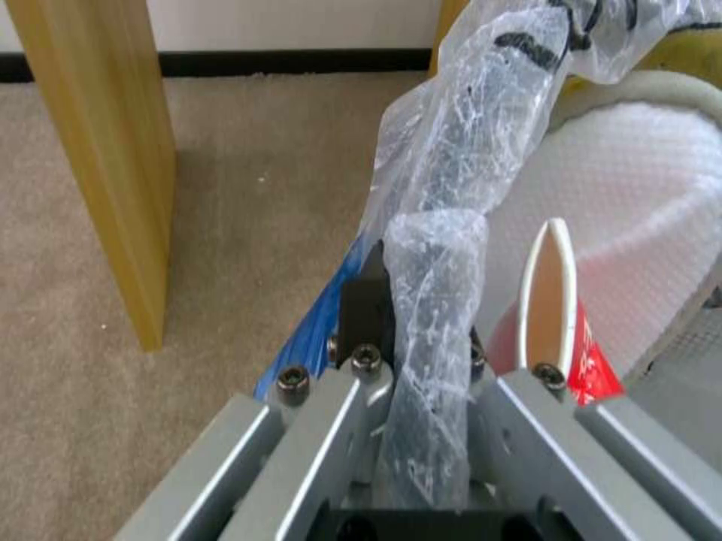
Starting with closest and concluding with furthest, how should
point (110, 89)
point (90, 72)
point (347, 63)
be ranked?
point (90, 72), point (110, 89), point (347, 63)

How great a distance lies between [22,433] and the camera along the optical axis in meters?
0.431

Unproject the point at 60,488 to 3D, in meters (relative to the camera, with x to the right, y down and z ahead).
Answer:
(-0.324, 0.180, 0.393)

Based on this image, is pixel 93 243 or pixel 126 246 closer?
pixel 126 246

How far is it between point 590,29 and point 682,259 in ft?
0.270

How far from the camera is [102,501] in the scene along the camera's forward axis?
1.270ft

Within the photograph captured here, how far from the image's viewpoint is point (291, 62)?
3.190ft

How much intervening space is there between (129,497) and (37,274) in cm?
34.5

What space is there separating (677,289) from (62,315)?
26.39 inches

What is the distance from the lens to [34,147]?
2.360ft

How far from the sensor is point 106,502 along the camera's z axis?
0.386 meters

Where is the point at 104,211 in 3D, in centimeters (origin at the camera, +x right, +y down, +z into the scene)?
(-26.0, -4.3, 37.2)

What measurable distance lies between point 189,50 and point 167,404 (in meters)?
0.711

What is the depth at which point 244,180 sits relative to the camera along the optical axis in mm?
718

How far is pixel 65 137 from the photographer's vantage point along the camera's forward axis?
32.2 centimetres

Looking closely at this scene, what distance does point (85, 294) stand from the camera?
21.52 inches

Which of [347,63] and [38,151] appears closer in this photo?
[38,151]

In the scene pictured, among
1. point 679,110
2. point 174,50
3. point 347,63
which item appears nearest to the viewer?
point 679,110

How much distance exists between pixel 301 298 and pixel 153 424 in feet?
0.754

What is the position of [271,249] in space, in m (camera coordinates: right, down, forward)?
(-0.148, -0.023, 0.621)

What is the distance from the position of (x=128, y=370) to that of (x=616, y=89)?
0.542 m

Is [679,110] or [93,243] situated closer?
[679,110]

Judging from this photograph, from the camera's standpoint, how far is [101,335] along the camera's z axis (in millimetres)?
503
